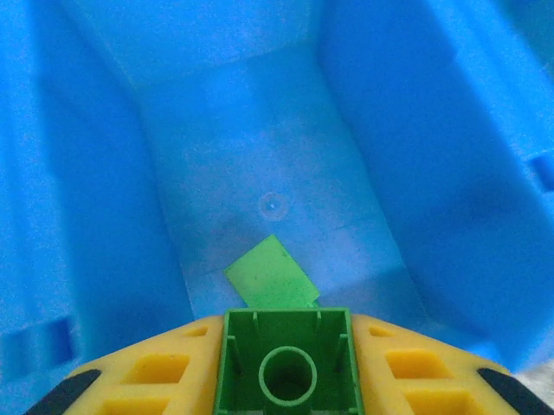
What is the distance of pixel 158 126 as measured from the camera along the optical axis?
0.224 meters

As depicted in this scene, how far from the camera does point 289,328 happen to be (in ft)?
0.288

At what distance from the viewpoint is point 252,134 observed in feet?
0.731

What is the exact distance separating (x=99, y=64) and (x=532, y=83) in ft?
0.667

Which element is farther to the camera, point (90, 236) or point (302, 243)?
point (302, 243)

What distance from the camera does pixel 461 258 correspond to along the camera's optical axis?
0.146 metres

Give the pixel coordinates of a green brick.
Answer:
[287, 346]

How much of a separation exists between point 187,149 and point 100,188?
8.8cm

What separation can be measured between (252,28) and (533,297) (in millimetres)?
206

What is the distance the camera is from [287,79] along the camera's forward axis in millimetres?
234

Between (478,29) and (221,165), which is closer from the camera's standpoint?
(478,29)

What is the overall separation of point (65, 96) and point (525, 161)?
6.61 inches

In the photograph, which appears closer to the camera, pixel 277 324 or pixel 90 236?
pixel 277 324

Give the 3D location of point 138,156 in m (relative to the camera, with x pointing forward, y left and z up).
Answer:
(0.198, 0.083, 0.030)

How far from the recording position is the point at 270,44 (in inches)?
9.11

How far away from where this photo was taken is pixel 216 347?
3.08 inches

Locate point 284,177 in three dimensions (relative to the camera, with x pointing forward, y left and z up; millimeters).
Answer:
(214, -2, 19)

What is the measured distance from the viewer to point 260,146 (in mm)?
220
